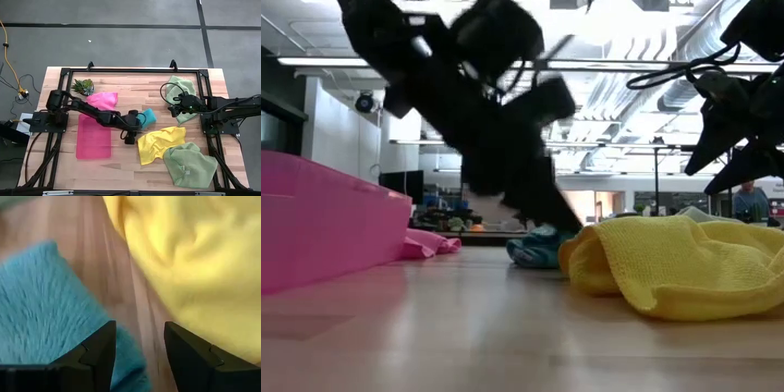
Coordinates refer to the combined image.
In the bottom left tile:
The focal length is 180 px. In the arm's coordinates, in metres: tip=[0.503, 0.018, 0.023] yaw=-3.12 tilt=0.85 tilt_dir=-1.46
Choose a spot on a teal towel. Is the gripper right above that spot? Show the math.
Teal towel: at (30, 308)
Going straight down, the gripper lands at: (145, 342)
Gap right in the picture ≈ -0.079 m
Gap up in the picture ≈ 0.019 m
Picture right, in the arm's axes = (cos(yaw), sin(yaw)) = (cos(-3.12), sin(-3.12)) = (-1.000, -0.022)
Picture up, in the arm's axes = (-sin(yaw), cos(yaw)) = (0.022, -1.000)
Move = gap right × picture right + gap up × picture up = -0.079 × (-1.000, -0.022) + 0.019 × (0.022, -1.000) = (0.079, -0.017) m
Target = tip + move = (0.503, 0.018) + (0.079, -0.017) = (0.582, 0.001) m
Length of the move = √(0.079² + (-0.017)²) = 0.081 m
Lined up (within 0.02 m)? 0.081 ≥ 0.02, so no
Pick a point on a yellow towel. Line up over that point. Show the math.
Yellow towel: at (210, 269)
Going straight down, the gripper lands at: (145, 342)
Gap right in the picture ≈ 0.049 m
Gap up in the picture ≈ 0.044 m
Picture right, in the arm's axes = (cos(yaw), sin(yaw)) = (cos(-3.12), sin(-3.12)) = (-1.000, -0.022)
Picture up, in the arm's axes = (-sin(yaw), cos(yaw)) = (0.022, -1.000)
Move = gap right × picture right + gap up × picture up = 0.049 × (-1.000, -0.022) + 0.044 × (0.022, -1.000) = (-0.048, -0.045) m
Target = tip + move = (0.503, 0.018) + (-0.048, -0.045) = (0.455, -0.027) m
Length of the move = √((-0.048)² + (-0.045)²) = 0.066 m
Lined up to begin with (within 0.02 m)? 0.066 ≥ 0.02, so no
